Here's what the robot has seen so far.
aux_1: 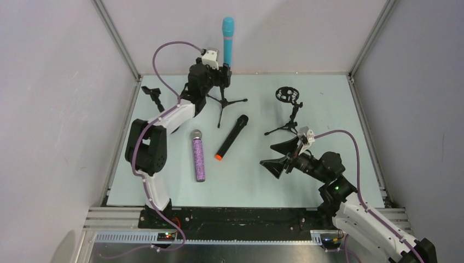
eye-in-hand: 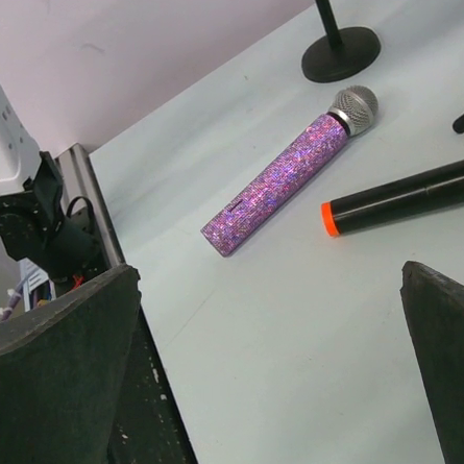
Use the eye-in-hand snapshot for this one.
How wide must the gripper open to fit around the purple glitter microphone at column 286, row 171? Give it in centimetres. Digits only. 4.1
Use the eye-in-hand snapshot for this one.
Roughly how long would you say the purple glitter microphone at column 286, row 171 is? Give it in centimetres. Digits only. 23.2
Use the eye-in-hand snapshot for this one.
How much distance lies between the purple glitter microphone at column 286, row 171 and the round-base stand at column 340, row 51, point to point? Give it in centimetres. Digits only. 24.6
